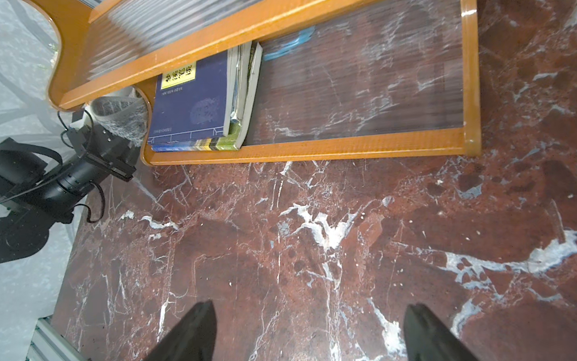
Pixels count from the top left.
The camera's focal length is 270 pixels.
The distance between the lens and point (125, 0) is 334 mm.
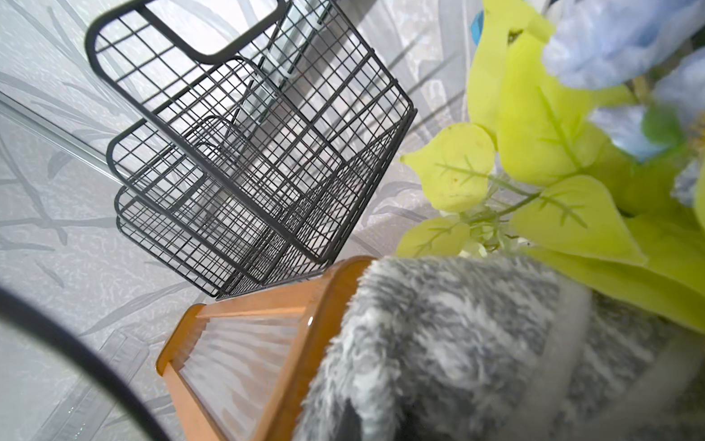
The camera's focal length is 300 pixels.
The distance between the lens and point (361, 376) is 70 mm.
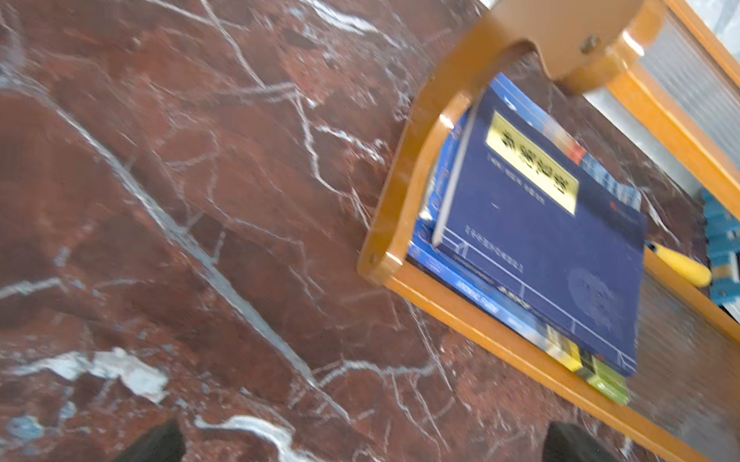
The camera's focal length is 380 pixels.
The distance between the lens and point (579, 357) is 273 mm.
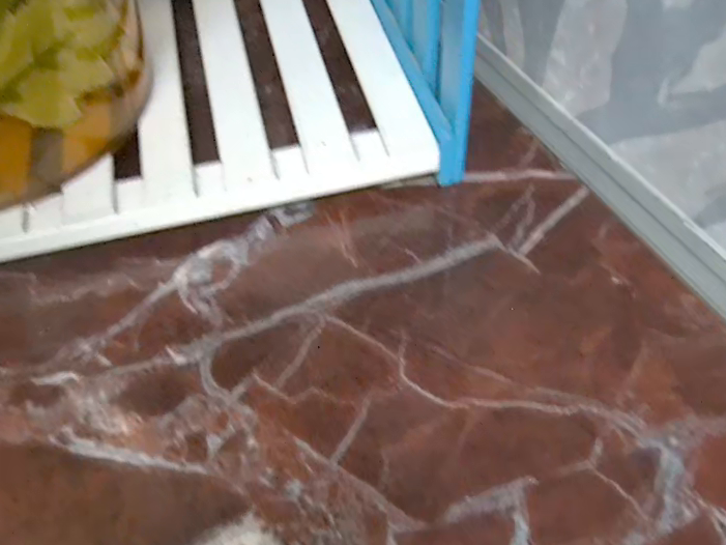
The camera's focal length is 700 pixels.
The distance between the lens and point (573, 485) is 201 mm.
